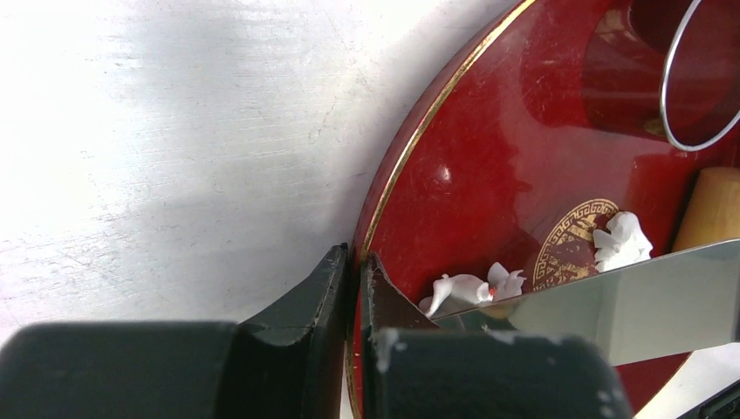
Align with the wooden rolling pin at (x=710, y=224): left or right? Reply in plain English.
Horizontally, the wooden rolling pin at (x=710, y=224) is offset from the gripper to the right.
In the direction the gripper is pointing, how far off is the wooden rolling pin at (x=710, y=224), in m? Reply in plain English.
For the fingertips to be even with the wooden rolling pin at (x=710, y=224), the arm must advance 0.059 metres.
